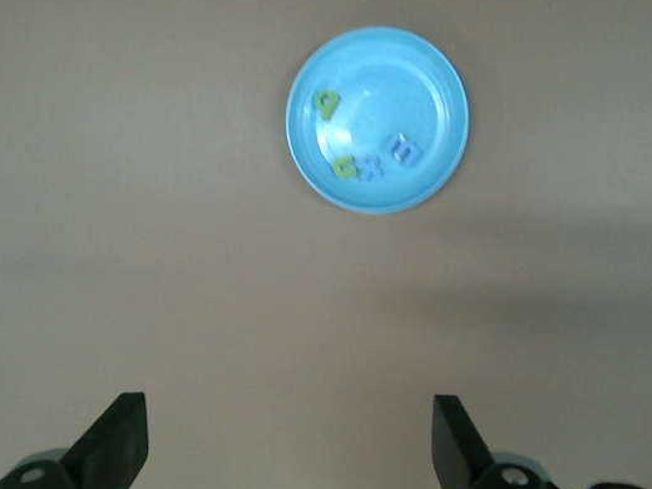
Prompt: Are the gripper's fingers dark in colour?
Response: Yes, the gripper's fingers are dark.

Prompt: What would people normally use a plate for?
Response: Serving or holding food

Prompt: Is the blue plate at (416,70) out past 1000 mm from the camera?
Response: nope

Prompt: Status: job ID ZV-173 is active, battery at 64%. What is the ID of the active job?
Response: ZV-173

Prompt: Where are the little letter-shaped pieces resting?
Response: On the blue plate

